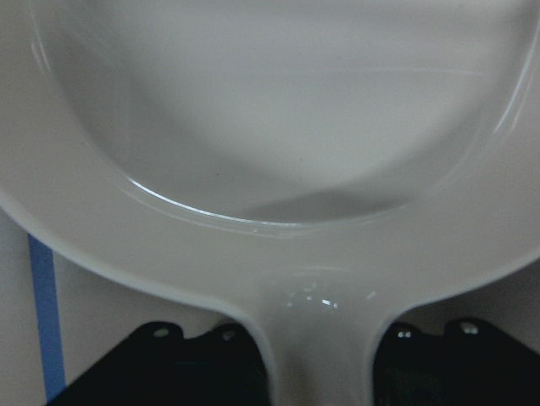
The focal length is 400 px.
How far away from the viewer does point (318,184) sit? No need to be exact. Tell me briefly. Looks like 7 inches.
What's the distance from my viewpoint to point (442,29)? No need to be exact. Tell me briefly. Somewhere near 6 inches.
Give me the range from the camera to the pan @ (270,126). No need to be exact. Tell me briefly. Looks like 6 inches.
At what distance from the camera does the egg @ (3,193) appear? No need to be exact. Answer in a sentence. I can't tell, because I don't see any egg.
